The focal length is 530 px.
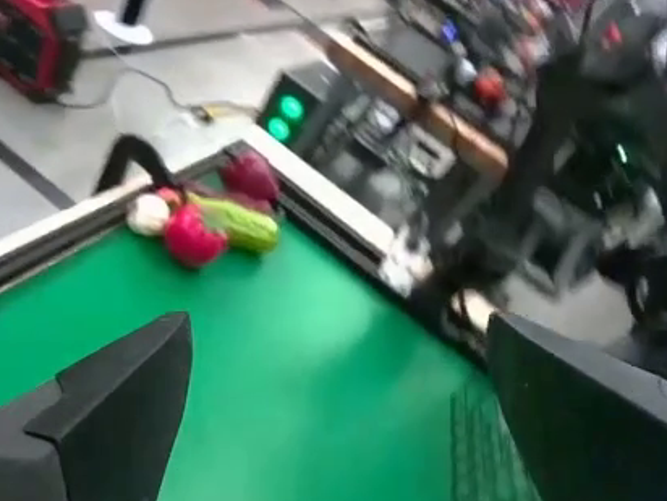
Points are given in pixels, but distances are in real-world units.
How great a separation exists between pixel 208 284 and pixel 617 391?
0.550 meters

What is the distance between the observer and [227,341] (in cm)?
55.0

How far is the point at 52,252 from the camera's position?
502 mm

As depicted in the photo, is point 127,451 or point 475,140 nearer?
point 127,451

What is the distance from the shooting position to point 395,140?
9.808 feet

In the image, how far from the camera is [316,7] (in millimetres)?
5078

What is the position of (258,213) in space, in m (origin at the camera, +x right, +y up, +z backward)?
(-0.099, 0.048, -0.675)

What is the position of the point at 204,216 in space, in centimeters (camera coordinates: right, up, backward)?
(-14.4, 3.8, -57.5)

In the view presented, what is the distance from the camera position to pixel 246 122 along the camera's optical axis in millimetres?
2802

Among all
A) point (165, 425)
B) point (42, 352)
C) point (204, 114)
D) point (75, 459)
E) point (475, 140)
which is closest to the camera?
point (75, 459)

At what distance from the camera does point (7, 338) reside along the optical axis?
42.2 cm

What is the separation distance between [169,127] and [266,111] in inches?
18.13

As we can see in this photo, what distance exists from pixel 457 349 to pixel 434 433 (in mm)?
169

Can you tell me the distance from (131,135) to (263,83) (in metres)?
2.798

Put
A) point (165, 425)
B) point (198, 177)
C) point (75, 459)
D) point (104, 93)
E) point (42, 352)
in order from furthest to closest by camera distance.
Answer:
point (104, 93)
point (198, 177)
point (42, 352)
point (165, 425)
point (75, 459)

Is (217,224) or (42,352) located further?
(217,224)

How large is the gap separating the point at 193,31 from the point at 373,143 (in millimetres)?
1456

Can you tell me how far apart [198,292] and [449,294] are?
1.216 feet

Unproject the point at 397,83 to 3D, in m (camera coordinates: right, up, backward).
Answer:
(0.198, 0.526, -1.666)

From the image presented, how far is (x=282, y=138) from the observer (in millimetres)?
2342

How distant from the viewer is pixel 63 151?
1901 millimetres

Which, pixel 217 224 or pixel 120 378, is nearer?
pixel 120 378

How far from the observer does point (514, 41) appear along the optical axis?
259.0 cm
